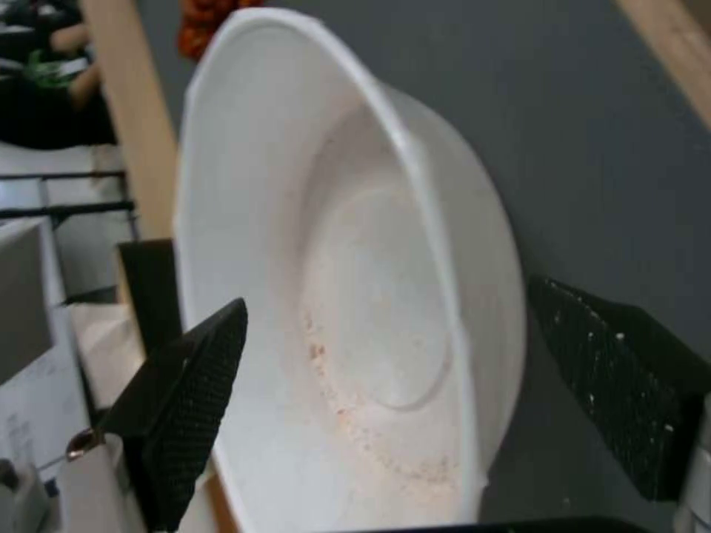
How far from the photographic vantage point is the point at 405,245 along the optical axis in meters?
0.248

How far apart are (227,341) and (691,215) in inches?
7.05

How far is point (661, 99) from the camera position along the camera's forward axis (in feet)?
0.473

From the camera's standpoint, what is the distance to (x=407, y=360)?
26.2 centimetres

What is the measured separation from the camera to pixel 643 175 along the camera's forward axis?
0.152m

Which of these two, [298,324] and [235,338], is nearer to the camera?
[235,338]

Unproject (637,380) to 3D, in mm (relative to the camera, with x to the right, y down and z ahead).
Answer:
(58, 17, 74)

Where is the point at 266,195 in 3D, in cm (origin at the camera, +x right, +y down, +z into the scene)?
(-6.9, -4.2, 28.2)

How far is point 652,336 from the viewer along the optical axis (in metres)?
0.079

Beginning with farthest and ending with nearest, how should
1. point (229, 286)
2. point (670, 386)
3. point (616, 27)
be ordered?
point (229, 286)
point (616, 27)
point (670, 386)

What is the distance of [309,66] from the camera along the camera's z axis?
22.1 cm

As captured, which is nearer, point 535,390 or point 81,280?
point 535,390

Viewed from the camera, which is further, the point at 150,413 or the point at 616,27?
the point at 616,27

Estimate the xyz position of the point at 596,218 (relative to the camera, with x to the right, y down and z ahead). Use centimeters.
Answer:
(11.2, -1.7, 16.7)

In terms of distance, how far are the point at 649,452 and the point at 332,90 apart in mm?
210

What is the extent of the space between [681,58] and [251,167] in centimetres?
24.1

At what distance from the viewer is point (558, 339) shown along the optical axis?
0.333 feet

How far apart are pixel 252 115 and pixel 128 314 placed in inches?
12.81

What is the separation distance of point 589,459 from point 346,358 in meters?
0.171

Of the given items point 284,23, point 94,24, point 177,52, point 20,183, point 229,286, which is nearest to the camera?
point 284,23

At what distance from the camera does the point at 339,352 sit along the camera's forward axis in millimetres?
300

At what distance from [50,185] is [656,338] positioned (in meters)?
2.942

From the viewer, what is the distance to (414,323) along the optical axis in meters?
0.252
